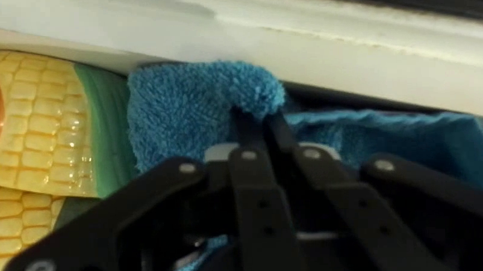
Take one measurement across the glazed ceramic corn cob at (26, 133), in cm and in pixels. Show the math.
True size ≈ 6.5 cm
Edge pixels: (19, 189), (38, 55)
Size in pixels = √((38 - 19)² + (189 - 55)²) = 135 px
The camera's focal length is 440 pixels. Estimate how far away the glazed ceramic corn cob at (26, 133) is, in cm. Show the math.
Distance = focal length · true size / size in pixels = 440 · 6.5 / 135 = 21.2 cm
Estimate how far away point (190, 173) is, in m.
0.12
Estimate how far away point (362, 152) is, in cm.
18.6
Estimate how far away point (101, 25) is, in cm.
18.2
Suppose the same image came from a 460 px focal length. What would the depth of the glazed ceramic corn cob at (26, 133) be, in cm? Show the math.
Distance = focal length · true size / size in pixels = 460 · 6.5 / 135 = 22.1 cm
